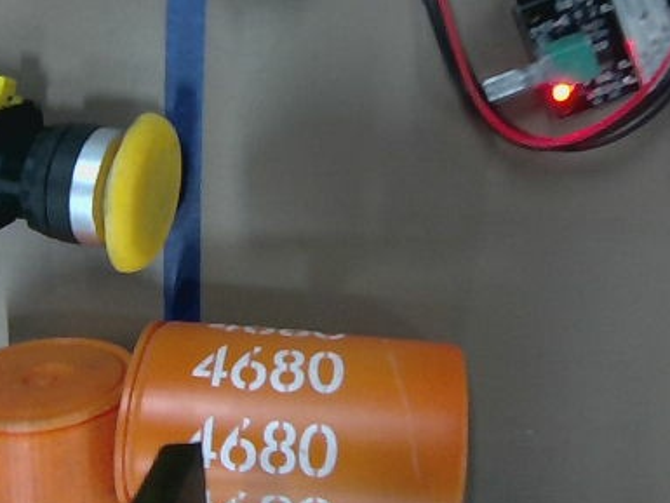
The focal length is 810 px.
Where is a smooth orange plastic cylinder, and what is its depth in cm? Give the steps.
Position in the image: (317, 427)
Endpoints: (121, 411), (466, 442)
Apparent size = sqrt((466 - 121)**2 + (442 - 411)**2) = 346 px
Real size ~ 8.2 cm
Depth = focal length * real size / apparent size = 810 * 8.2 / 346 = 19.2 cm
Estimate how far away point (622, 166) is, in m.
0.22
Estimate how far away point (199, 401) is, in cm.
19.0
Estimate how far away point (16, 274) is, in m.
0.22
